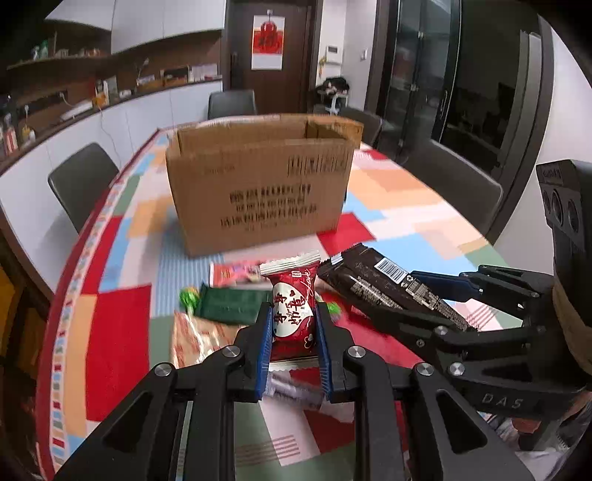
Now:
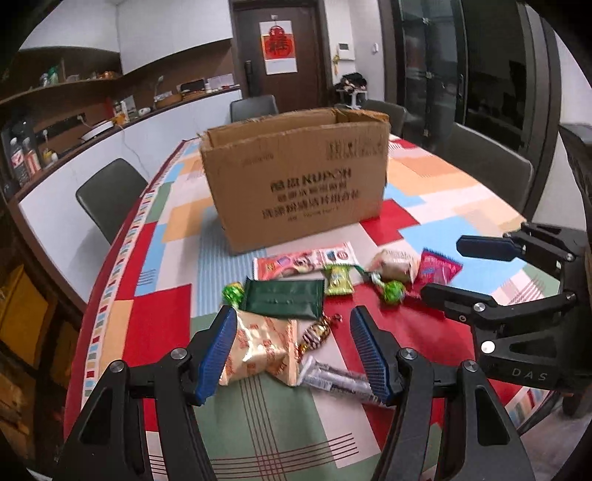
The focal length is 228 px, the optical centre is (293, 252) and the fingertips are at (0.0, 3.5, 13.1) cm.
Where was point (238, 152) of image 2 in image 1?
[201, 162]
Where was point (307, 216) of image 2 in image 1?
[263, 226]
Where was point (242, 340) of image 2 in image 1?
[193, 345]
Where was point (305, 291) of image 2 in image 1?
[256, 300]
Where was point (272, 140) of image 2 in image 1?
[234, 153]
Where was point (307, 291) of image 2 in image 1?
[258, 301]
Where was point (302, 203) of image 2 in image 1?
[259, 214]
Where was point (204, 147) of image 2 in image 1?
[169, 153]
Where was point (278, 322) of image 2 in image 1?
[228, 330]
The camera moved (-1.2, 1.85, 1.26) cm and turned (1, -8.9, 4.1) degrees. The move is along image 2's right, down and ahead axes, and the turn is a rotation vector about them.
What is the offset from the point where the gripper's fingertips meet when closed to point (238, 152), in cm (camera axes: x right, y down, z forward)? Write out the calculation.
In image 1: (201, 162)
Lens distortion: large, but it has little effect on this depth
Without the rotation = (201, 162) rotated by (-1, 8.9, -4.1) degrees = (235, 176)
Disparity in y = 176 - 152 = 24 px
Pixels from centre = 176 - 252 = -76 px
Depth = (focal length * move down - pixels from centre * move ahead) / disparity = (228 * 1.85 - (-76) * 1.26) / 24 = (421.8 - (-95.76)) / 24 = 517.56 / 24 = 21.6 cm
Right of the camera ~ -5.7 cm
Down from the camera ~ -10.4 cm
Offset = (right, down, depth) - fingertips = (-5.7, -10.4, 21.6) - (0.0, 3.5, 13.1) = (-5.7, -13.9, 8.5) cm
Between the fingers? no
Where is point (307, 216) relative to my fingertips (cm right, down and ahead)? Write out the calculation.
In image 1: (263, 226)
Lens distortion: small
Without the rotation = (263, 226) rotated by (-1, 8.9, -4.1) degrees = (297, 231)
Disparity in y = 231 - 216 = 15 px
Pixels from centre = 231 - 252 = -21 px
Depth = (focal length * move down - pixels from centre * move ahead) / disparity = (228 * 1.85 - (-21) * 1.26) / 15 = (421.8 - (-26.46)) / 15 = 448.26 / 15 = 29.9 cm
Right of the camera = (x - centre x) * depth / focal length = (307 - 293) * 29.9 / 228 = 1.8 cm
Down from the camera = (y - centre y) * depth / focal length = (216 - 252) * 29.9 / 228 = -4.7 cm
Offset = (right, down, depth) - fingertips = (1.8, -4.7, 29.9) - (0.0, 3.5, 13.1) = (1.8, -8.2, 16.8) cm
Between the fingers? no
